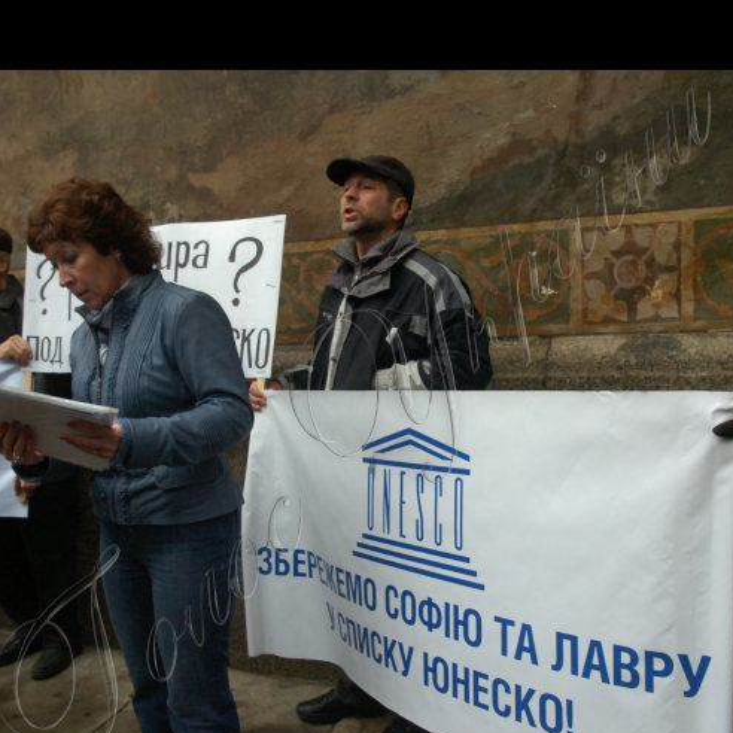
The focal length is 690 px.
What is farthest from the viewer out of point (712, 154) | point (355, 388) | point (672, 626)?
point (712, 154)

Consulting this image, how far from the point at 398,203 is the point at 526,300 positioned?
73 cm

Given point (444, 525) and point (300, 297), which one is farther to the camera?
point (300, 297)

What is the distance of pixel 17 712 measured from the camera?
289 centimetres

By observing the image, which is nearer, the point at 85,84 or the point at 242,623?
the point at 242,623

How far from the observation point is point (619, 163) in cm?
275

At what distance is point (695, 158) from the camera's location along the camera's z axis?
265 centimetres

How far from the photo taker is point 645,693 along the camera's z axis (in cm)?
139

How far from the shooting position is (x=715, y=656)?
1318mm

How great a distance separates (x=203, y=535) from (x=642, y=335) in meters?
1.82

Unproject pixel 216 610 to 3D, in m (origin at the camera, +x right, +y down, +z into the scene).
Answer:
(-0.39, 0.63, 1.75)

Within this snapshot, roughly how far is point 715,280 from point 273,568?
74.7 inches

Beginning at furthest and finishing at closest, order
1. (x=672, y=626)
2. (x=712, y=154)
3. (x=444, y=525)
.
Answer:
(x=712, y=154), (x=444, y=525), (x=672, y=626)

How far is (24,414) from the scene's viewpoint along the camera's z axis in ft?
4.91

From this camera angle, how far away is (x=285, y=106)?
3.36 metres

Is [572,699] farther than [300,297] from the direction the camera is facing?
No

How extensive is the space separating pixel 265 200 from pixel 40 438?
2.07m

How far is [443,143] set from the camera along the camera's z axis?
303 cm

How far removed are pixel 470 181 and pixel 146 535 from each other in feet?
6.55

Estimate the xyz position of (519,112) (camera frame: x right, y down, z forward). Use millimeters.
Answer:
(617, -1024, 2898)

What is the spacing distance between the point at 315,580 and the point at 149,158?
254cm

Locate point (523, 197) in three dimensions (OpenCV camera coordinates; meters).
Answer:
(0.64, -0.68, 2.88)

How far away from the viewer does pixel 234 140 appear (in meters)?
3.48
